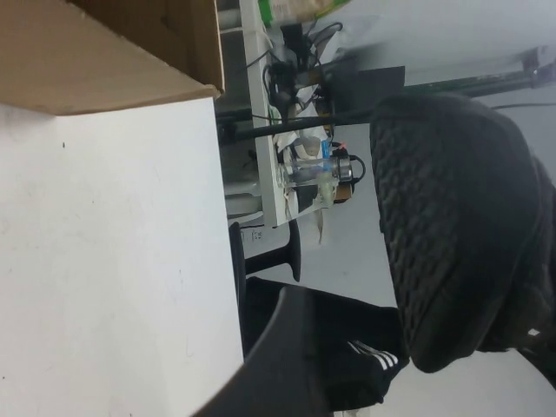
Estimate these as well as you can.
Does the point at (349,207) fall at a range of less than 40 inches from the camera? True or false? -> false
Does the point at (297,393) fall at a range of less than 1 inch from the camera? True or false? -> false
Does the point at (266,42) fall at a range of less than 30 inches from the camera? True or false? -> false
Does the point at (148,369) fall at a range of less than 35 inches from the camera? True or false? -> true
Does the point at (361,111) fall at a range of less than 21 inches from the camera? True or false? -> false
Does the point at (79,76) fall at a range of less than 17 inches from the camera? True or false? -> true
